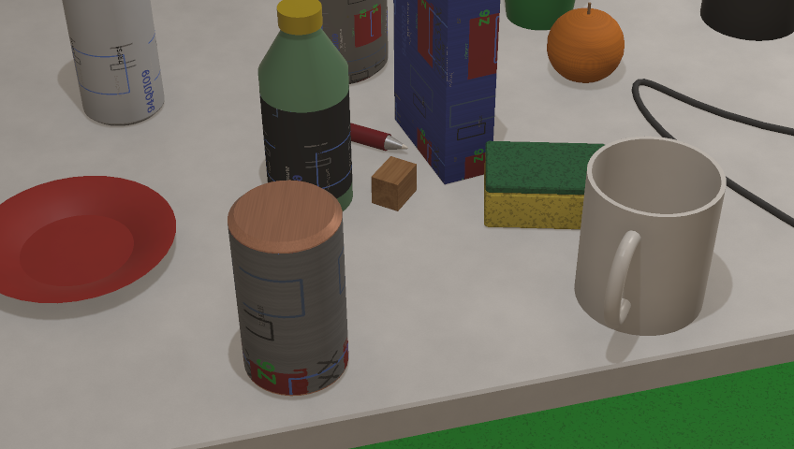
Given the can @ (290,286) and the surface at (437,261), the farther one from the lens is the surface at (437,261).
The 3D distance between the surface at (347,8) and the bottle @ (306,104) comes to eighteen centimetres.
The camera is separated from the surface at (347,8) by ninety-nine centimetres.
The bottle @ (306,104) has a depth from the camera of eighty-four centimetres.
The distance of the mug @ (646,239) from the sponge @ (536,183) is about thirteen centimetres.
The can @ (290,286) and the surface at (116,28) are thirty-four centimetres apart.
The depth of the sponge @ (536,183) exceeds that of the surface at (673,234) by twelve centimetres.
